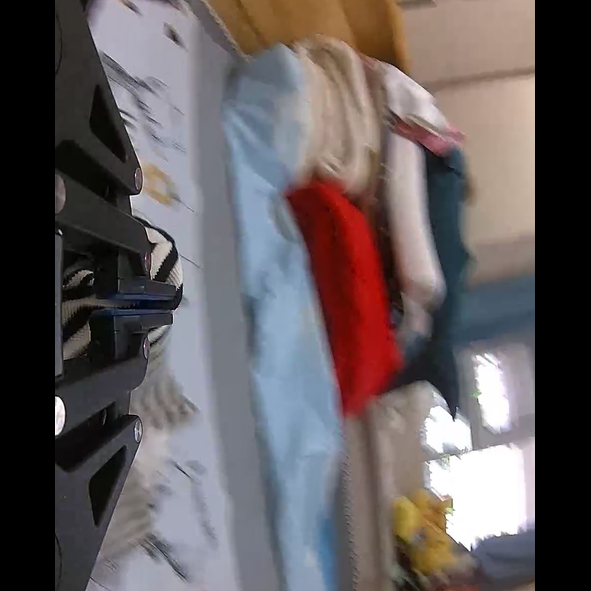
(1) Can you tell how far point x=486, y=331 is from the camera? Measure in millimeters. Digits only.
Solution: 1857
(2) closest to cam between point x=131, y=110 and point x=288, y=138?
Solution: point x=131, y=110
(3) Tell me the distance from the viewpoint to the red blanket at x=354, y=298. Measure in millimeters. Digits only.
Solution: 784
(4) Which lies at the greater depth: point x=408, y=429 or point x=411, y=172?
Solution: point x=408, y=429
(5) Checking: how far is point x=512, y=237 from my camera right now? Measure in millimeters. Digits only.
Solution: 1317
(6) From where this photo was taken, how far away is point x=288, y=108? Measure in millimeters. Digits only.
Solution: 881
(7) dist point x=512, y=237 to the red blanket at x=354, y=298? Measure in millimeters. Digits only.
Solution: 937
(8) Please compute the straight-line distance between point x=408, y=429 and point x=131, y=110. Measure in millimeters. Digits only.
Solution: 1206
